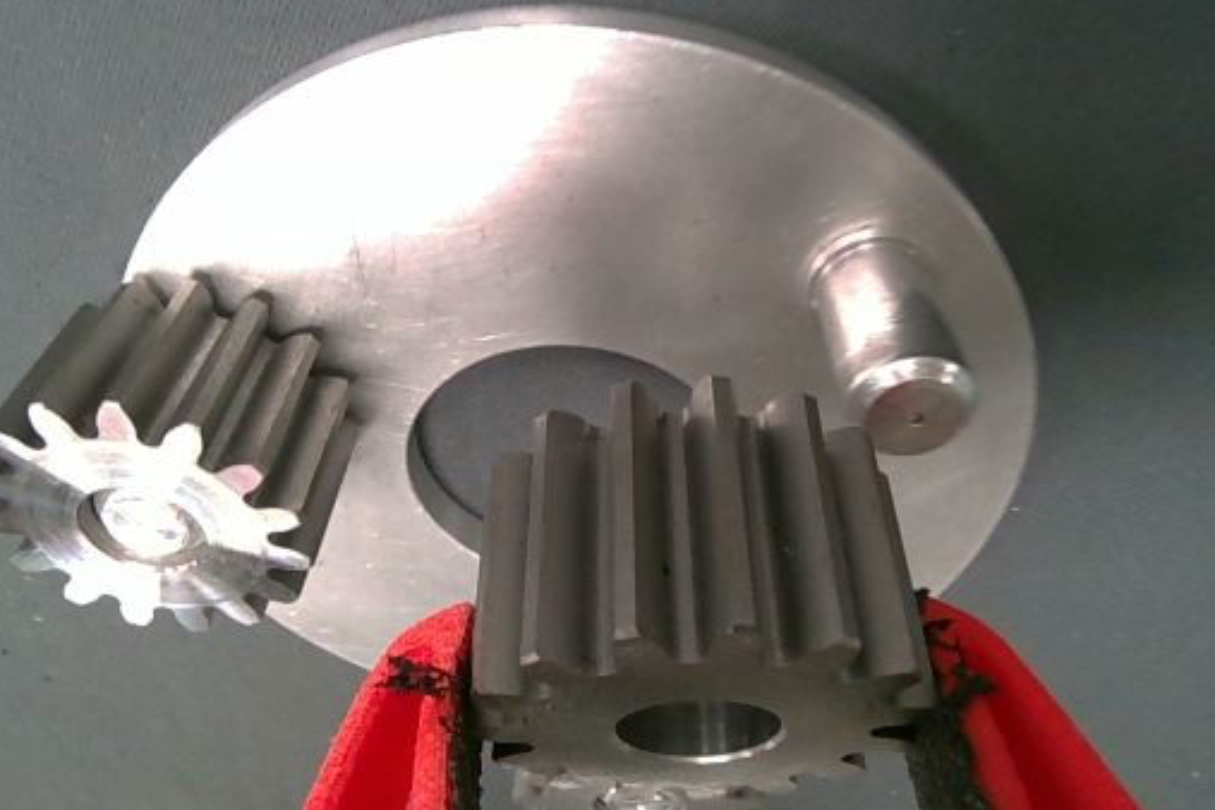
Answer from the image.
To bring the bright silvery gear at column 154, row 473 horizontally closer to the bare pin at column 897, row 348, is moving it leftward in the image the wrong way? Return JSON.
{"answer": "yes"}
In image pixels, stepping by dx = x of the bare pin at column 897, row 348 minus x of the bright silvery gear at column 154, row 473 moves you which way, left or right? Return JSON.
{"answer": "right"}
